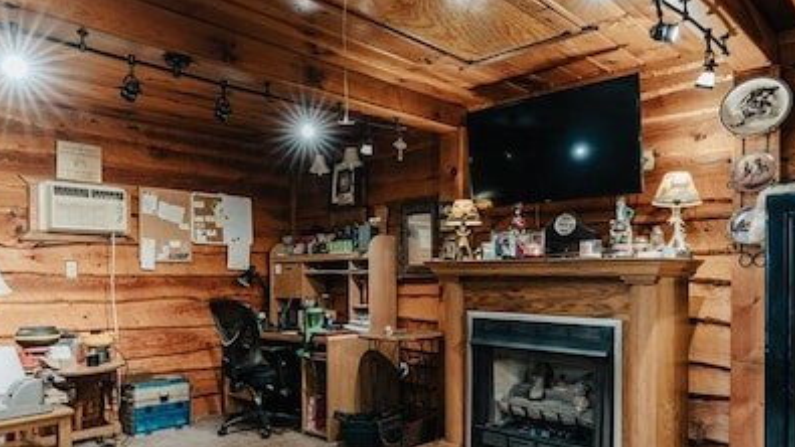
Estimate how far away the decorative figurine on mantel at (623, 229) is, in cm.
326.6
